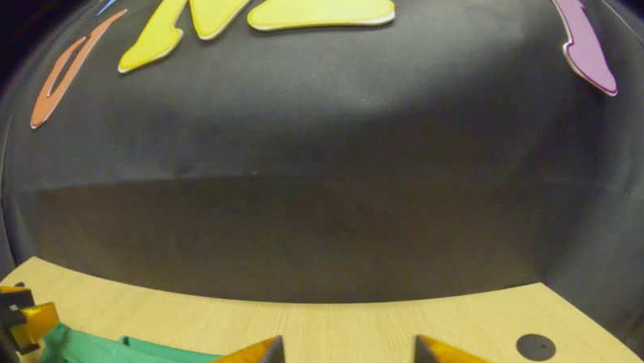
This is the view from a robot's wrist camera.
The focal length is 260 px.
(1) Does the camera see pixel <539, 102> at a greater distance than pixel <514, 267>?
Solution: No
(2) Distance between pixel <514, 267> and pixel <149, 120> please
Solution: 0.500 metres
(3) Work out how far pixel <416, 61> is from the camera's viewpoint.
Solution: 0.198 metres
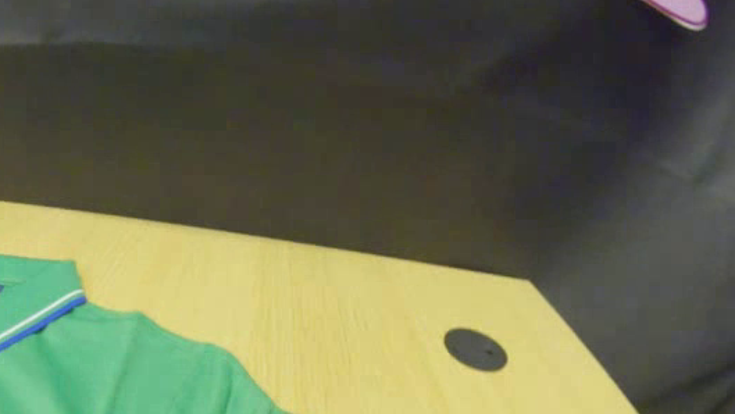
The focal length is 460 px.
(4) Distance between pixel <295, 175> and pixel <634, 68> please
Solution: 0.340 metres
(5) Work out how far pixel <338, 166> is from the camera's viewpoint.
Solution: 0.381 metres
